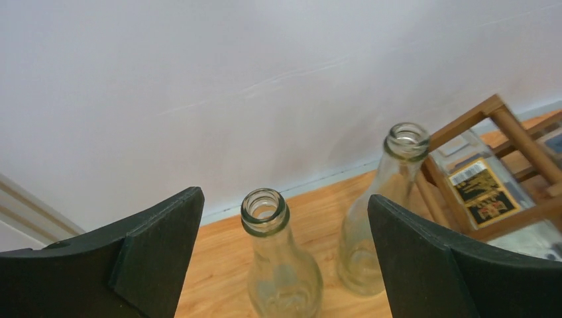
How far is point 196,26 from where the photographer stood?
294 mm

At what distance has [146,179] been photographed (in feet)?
1.395

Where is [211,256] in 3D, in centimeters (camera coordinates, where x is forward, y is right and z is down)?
(47.5, -12.4, 15.6)

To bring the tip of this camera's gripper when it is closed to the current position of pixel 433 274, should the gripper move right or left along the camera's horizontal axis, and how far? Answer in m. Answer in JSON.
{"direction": "right", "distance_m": 0.044}

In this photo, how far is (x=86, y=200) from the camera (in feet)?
1.371

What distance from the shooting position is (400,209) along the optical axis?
11.6 centimetres

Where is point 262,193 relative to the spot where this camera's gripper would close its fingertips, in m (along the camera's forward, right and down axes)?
(0.042, -0.015, 0.002)

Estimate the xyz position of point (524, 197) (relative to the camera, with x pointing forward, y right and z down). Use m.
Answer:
(0.291, 0.245, 0.037)

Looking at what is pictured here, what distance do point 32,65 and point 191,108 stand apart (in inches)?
6.08

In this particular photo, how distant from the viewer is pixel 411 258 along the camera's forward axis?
0.098m

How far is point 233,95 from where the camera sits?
1.207ft

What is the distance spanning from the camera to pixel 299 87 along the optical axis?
1.283ft

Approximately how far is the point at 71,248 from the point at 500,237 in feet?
1.121

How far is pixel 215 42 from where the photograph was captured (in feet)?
1.020

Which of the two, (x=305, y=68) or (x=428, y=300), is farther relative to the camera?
(x=305, y=68)

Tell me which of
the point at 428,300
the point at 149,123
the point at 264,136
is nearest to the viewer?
the point at 428,300

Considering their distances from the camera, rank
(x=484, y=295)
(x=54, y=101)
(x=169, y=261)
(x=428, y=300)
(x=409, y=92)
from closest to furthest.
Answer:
(x=484, y=295) < (x=428, y=300) < (x=169, y=261) < (x=54, y=101) < (x=409, y=92)

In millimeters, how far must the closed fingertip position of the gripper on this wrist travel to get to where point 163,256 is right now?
65

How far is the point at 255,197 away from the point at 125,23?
0.221m

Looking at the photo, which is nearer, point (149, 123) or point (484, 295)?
point (484, 295)

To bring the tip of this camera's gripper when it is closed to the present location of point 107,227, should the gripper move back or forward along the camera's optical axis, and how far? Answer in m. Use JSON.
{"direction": "back", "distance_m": 0.055}

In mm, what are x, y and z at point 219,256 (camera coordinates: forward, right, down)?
(473, -110, 156)

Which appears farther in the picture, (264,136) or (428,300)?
(264,136)

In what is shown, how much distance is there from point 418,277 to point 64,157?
417 mm

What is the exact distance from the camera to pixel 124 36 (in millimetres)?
279

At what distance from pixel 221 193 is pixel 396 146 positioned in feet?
1.191

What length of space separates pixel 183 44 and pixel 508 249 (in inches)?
15.42
